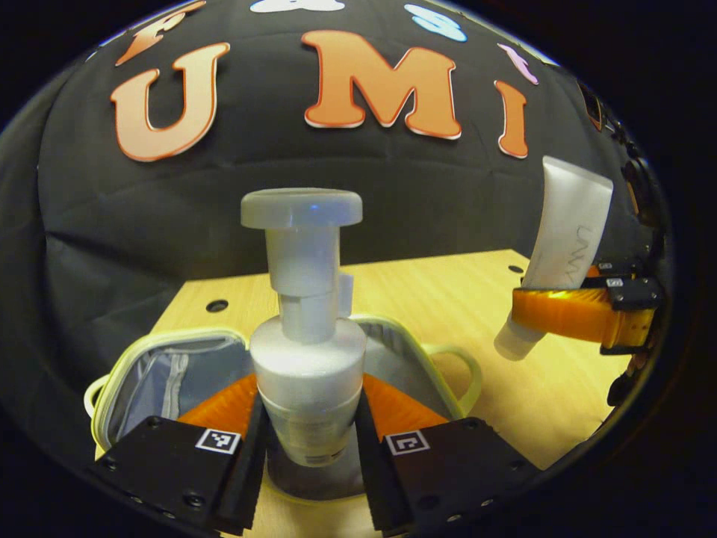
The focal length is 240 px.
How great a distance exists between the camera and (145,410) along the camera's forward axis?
0.163 m

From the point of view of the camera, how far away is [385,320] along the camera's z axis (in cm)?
34.4

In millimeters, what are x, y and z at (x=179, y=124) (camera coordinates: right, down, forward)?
(-337, -345, 294)

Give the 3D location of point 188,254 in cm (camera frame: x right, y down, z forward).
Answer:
(-42.2, -4.5, 48.8)

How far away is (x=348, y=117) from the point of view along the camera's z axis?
0.406 metres

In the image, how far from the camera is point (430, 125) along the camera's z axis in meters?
0.456

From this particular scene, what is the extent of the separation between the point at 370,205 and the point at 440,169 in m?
0.220

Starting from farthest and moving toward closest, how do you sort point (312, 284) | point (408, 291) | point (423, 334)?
1. point (408, 291)
2. point (423, 334)
3. point (312, 284)

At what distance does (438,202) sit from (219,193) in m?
0.534

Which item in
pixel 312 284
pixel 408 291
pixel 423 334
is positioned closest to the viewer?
pixel 312 284

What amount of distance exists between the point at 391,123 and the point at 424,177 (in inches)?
6.66

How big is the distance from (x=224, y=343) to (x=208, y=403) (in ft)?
0.917

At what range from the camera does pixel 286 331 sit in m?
0.085

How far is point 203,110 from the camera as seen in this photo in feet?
0.970

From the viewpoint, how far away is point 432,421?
0.081m

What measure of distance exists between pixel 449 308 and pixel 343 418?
458 millimetres

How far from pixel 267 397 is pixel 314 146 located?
495mm

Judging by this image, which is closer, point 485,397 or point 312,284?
point 312,284

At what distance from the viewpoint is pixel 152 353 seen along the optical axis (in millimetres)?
252

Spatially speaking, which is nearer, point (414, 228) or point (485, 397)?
point (485, 397)

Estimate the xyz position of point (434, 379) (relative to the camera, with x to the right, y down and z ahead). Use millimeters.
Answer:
(97, 146, 250)

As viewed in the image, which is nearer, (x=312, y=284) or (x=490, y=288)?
(x=312, y=284)

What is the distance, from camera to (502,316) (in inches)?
18.16
